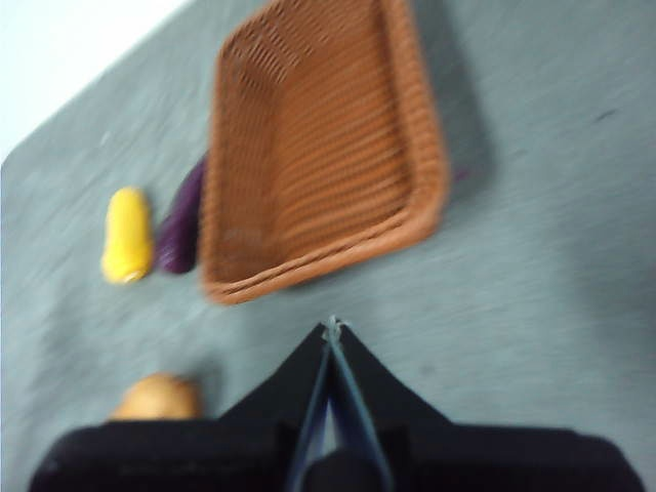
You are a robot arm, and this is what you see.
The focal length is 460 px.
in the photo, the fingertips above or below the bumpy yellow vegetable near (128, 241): below
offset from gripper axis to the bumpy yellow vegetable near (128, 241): 21.7 cm to the left and 10.1 cm down
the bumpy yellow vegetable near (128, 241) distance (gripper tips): 41.8 cm
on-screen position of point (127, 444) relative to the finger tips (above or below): below
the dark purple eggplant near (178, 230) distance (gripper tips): 33.8 cm
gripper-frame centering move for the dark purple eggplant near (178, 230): 14.7 cm to the left and 7.2 cm down
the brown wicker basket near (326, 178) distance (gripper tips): 25.5 cm
